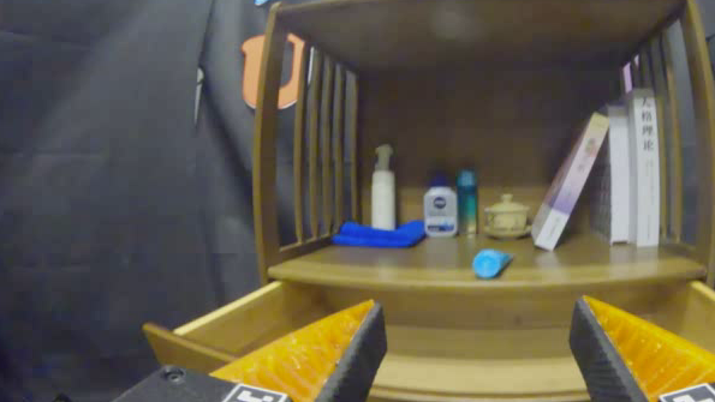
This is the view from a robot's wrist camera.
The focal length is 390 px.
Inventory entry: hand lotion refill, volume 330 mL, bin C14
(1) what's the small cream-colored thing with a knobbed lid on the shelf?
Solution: It looks like a lidded ceramic tea bowl on a saucer.
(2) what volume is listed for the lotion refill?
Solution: 330 mL
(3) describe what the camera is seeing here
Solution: A gripper with orange finger pads faces a wooden cabinet with an open drawer, and the shelf above holds bottles, a blue cloth, a lidded cup and some books against a dark backdrop.
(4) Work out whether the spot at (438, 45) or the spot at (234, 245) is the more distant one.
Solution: the spot at (234, 245)
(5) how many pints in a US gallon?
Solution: 8 pints
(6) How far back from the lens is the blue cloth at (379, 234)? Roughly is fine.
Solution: 25 inches
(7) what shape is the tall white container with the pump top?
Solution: roughly cylindrical
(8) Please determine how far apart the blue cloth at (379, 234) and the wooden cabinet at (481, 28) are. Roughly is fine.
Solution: 16 inches
